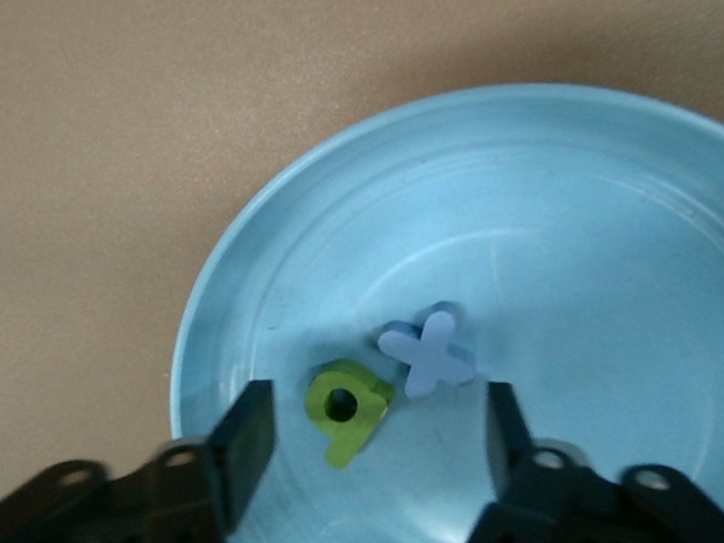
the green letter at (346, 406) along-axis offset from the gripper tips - 6 millimetres
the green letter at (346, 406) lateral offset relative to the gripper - 11 millimetres to the left
